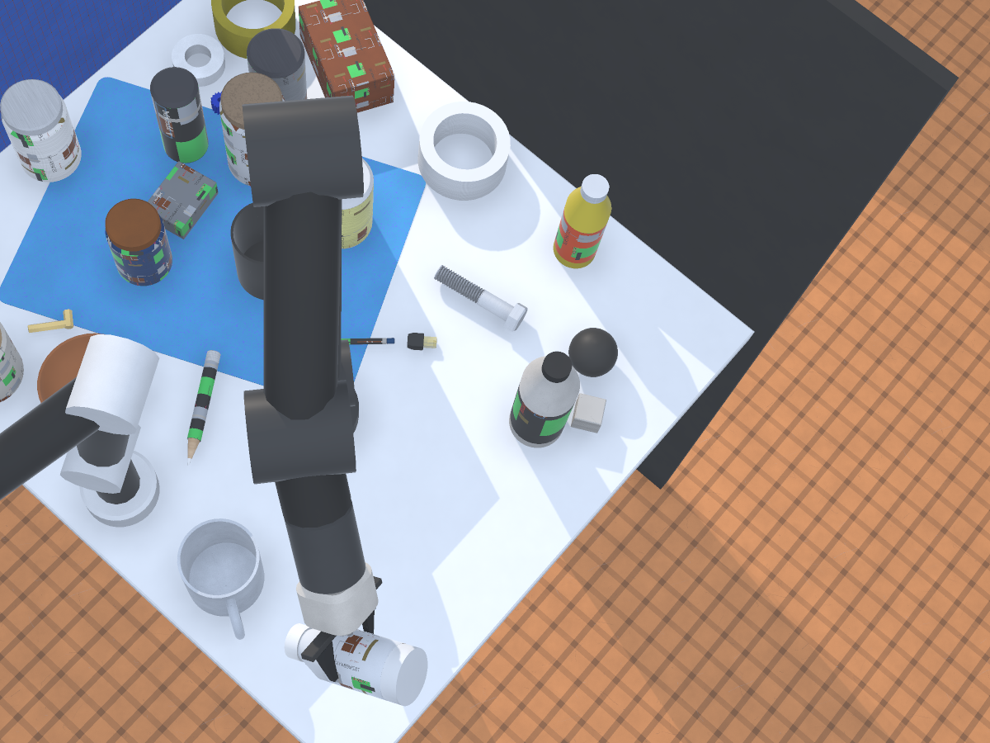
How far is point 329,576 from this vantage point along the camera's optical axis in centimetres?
112.9

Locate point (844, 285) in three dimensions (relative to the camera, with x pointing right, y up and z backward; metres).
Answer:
(0.678, 0.167, -2.819)

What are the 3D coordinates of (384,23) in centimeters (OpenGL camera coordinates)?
(-15.6, 49.2, -205.6)

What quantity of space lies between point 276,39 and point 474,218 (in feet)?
1.02

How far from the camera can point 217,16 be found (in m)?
1.75

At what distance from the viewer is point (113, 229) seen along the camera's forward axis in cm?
158.0

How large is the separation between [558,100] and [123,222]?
23.63 inches

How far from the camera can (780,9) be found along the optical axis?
1.45 m

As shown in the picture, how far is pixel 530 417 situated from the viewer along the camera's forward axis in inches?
61.68

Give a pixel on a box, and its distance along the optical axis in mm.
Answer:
(183, 198), 1686 mm

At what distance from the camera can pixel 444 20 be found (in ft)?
6.34

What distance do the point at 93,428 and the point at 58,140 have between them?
0.52 meters

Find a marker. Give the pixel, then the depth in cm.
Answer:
(202, 402), 161.5 cm

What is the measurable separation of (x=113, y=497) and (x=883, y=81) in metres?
0.89

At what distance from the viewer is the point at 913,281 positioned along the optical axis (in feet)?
9.30

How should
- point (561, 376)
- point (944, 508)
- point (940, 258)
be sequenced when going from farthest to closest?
point (940, 258) > point (944, 508) > point (561, 376)

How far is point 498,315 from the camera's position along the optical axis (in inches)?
66.33

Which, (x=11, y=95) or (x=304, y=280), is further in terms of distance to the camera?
(x=11, y=95)

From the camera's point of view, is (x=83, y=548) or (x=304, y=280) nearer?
(x=304, y=280)
